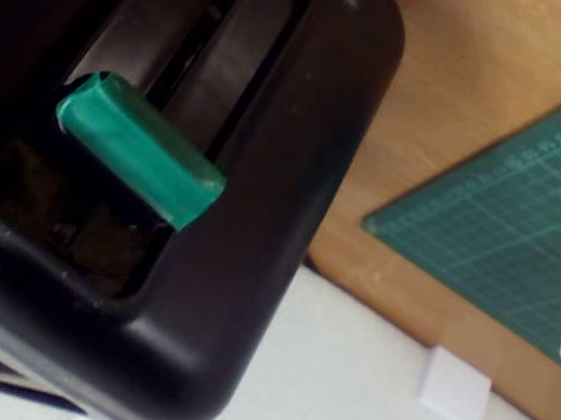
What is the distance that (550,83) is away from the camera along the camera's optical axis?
0.443m

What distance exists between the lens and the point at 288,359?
720 mm

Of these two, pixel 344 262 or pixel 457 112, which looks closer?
pixel 457 112

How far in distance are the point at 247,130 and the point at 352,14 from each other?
102 millimetres

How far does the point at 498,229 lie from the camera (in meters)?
0.573

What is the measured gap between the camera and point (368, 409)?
2.427ft

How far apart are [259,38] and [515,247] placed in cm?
34.7

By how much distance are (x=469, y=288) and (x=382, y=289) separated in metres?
0.107

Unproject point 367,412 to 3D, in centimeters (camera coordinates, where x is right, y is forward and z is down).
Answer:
(9.4, 73.7, 22.0)

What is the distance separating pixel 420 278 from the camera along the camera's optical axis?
0.690 m

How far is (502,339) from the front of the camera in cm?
71.5

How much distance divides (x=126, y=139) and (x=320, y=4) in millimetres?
160

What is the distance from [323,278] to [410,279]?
0.361 feet

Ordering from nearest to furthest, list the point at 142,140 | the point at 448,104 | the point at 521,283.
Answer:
1. the point at 142,140
2. the point at 448,104
3. the point at 521,283

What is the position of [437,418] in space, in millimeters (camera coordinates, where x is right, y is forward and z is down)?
(175, 770, 235)

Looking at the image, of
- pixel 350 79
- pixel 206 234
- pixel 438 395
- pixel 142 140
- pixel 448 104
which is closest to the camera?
pixel 142 140

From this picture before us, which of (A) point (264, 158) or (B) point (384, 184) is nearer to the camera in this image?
(A) point (264, 158)

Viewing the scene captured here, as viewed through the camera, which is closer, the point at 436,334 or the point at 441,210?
the point at 441,210

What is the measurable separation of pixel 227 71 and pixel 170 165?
0.082 meters

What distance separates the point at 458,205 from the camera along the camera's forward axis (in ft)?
1.874

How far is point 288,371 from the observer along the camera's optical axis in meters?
0.716

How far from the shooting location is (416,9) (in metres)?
0.441

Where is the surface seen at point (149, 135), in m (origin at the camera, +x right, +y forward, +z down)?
(-0.048, 0.246, -0.028)
